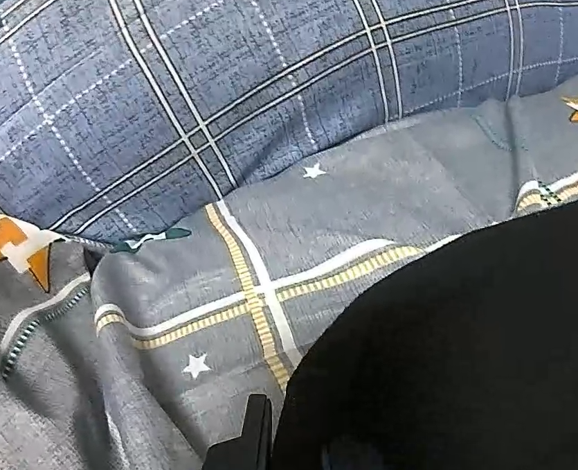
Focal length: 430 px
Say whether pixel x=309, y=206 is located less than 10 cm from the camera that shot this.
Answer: No.
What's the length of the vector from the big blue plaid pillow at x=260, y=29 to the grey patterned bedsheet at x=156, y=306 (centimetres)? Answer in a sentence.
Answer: The distance from the big blue plaid pillow at x=260, y=29 to the grey patterned bedsheet at x=156, y=306 is 19.1 cm.
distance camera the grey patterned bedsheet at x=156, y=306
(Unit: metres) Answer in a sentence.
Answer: The grey patterned bedsheet at x=156, y=306 appears at a camera distance of 0.249 m.
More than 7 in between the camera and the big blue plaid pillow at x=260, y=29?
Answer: Yes.
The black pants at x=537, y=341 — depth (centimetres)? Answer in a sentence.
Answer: The distance from the camera to the black pants at x=537, y=341 is 15.4 cm.
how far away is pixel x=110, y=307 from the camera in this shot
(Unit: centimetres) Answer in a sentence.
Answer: Pixel x=110, y=307 appears at a camera distance of 23.0 cm.
